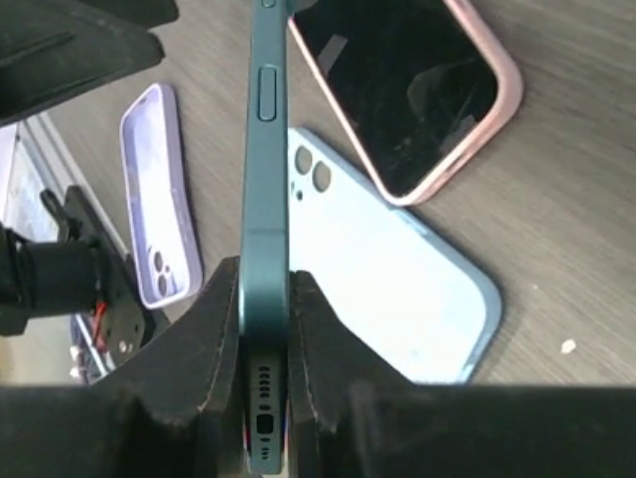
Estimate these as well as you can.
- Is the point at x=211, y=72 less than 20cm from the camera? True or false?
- False.
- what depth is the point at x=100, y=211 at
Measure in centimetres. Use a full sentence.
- The photo places the point at x=100, y=211 at a depth of 55cm.
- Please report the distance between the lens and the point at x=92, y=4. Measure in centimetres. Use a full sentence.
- The estimated depth of the point at x=92, y=4 from the camera is 32cm.
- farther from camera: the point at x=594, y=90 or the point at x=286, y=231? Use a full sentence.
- Between the point at x=286, y=231 and the point at x=594, y=90, the one that lies farther from the camera is the point at x=594, y=90.
